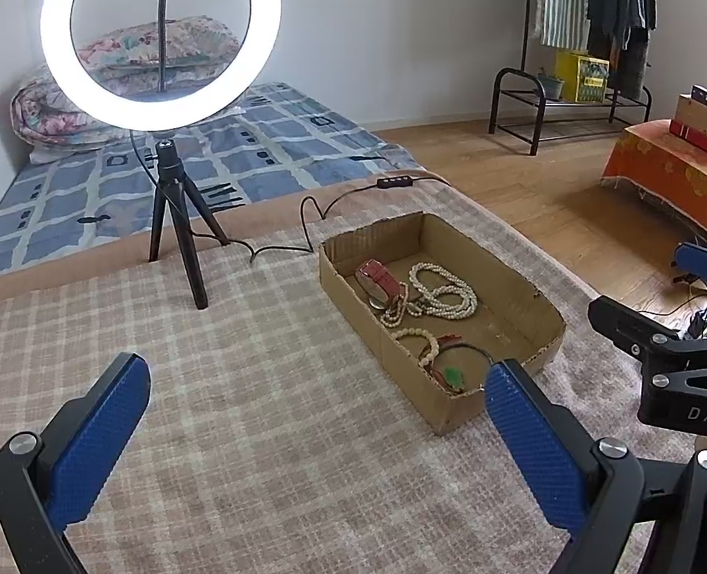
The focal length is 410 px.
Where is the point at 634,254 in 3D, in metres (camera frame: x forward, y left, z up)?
(1.168, -0.987, 0.084)

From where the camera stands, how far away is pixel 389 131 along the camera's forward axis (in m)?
1.935

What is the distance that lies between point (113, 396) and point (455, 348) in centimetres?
38.2

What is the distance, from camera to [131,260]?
53.7 centimetres

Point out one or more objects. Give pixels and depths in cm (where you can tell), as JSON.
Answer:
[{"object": "bead bracelet", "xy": [415, 342]}, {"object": "red-strap watch", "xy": [373, 278]}, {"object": "black tripod", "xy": [185, 237], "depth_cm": 45.9}, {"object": "shallow cardboard box", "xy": [457, 402], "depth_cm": 31.5}, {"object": "pearl necklace", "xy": [444, 290]}]

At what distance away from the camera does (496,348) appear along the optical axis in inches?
16.74

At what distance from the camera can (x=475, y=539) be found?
0.276 meters

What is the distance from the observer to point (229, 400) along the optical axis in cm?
37.6

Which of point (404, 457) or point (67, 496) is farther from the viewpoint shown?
point (404, 457)

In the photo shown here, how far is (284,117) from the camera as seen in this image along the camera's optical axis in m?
1.144

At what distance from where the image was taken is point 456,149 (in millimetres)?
1789

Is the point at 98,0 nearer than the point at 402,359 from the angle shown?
No

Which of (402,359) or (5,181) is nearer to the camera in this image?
(402,359)

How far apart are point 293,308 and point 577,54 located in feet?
7.166

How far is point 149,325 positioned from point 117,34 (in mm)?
960

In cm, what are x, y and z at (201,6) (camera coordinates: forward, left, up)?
(122.1, 57.3, 108.5)

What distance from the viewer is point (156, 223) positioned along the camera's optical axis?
500mm

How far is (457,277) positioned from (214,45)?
0.918m
